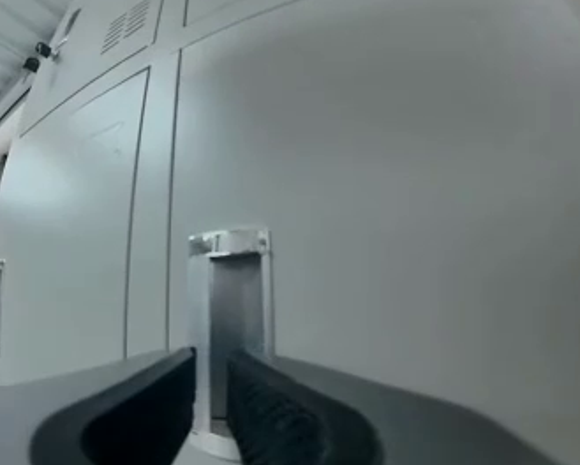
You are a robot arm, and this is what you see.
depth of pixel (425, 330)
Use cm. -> 9.7 cm
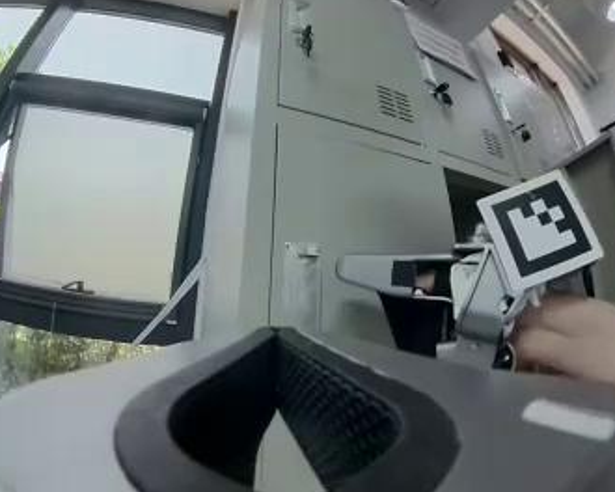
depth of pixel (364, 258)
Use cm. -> 23.1 cm
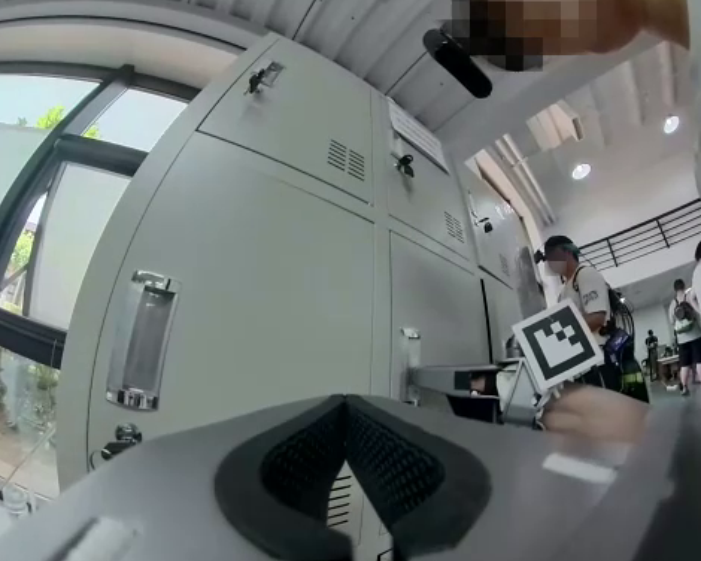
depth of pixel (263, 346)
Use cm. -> 18.8 cm
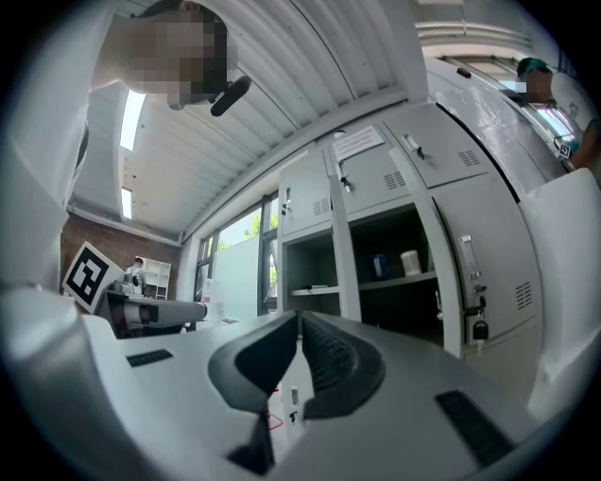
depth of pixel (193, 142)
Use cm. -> 133.8 cm
